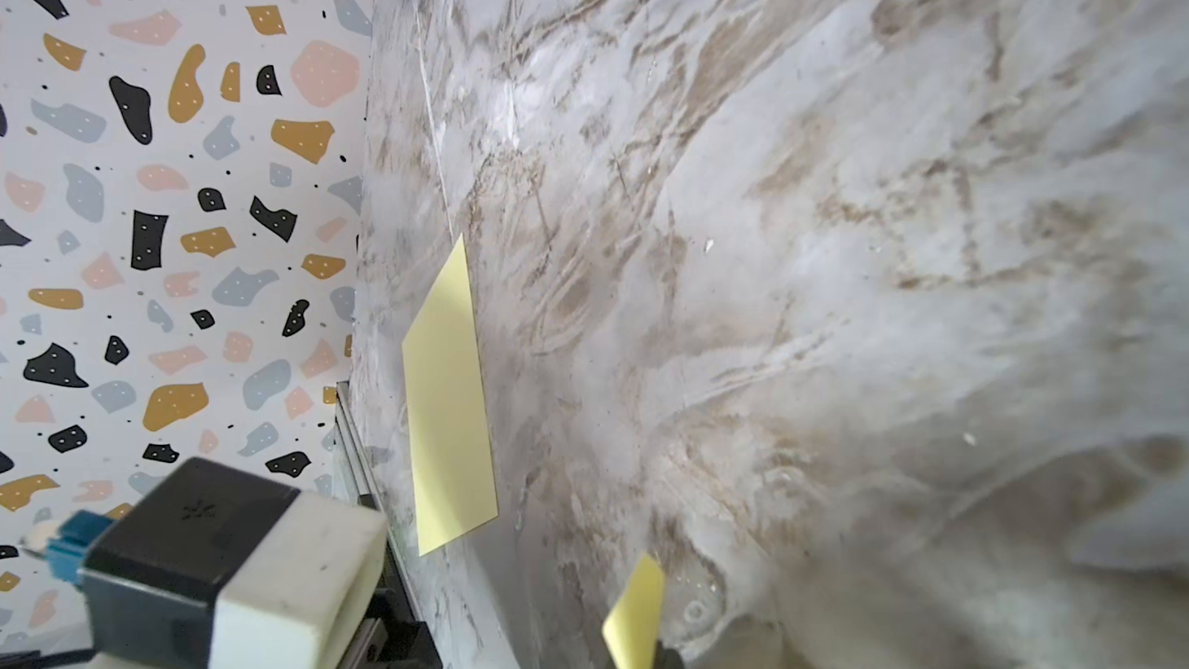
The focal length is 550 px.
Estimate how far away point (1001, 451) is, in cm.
9.0
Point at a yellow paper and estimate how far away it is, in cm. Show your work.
Position in the image: (448, 426)
Opposite edges: (437, 277), (458, 536)
Apparent span = sqrt((458 - 437)**2 + (536 - 277)**2) = 260 px
True span ~ 14.5 cm
Depth = focal length * true span / apparent span = 550 * 14.5 / 260 = 30.7 cm
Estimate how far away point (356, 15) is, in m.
0.548
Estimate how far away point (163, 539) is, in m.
0.107
